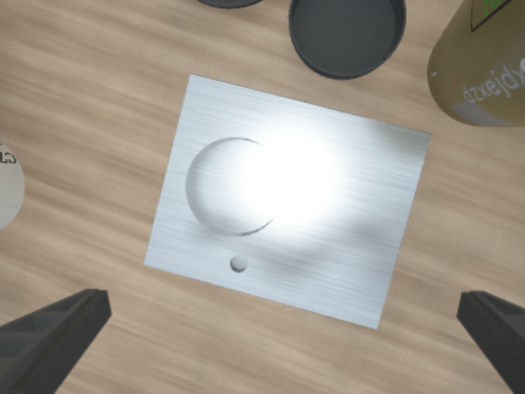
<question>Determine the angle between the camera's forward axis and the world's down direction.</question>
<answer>6 deg.</answer>
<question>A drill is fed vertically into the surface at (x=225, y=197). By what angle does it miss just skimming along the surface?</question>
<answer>90 deg.</answer>
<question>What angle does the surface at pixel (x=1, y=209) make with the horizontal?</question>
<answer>89 deg.</answer>
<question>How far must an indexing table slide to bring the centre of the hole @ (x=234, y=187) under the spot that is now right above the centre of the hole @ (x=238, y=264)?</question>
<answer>0.035 metres.</answer>
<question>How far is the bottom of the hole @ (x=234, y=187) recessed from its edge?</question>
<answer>0.010 metres.</answer>
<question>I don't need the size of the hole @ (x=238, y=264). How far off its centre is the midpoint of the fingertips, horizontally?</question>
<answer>0.023 metres.</answer>
